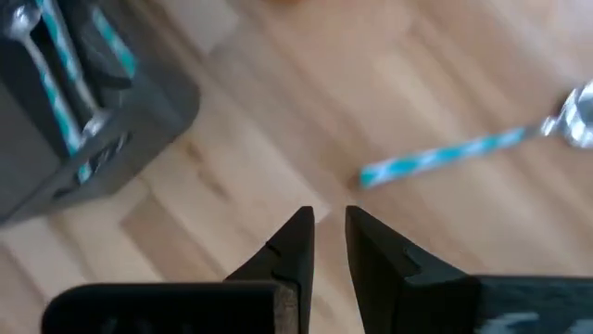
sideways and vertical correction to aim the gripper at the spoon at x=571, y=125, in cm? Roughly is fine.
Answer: right: 15, up: 2
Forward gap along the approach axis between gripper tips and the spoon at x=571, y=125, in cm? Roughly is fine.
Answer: 8
